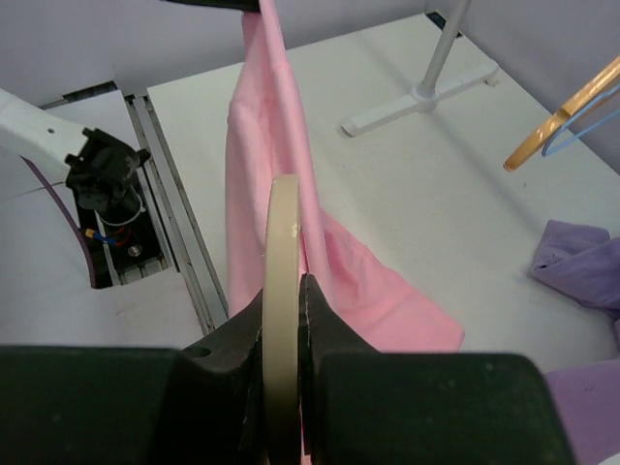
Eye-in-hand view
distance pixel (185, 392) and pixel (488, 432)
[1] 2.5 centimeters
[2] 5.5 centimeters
[1]
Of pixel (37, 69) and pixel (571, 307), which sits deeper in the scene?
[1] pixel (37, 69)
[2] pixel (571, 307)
[1]
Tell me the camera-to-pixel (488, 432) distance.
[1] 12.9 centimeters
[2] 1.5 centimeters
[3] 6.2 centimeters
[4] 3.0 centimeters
[4]
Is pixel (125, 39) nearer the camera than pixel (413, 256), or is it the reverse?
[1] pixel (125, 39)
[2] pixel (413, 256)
[2]
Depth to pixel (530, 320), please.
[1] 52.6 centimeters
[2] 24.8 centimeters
[1]
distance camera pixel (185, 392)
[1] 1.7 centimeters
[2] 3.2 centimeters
[2]
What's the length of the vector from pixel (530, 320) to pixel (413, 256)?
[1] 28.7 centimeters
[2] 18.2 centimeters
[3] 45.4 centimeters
[2]
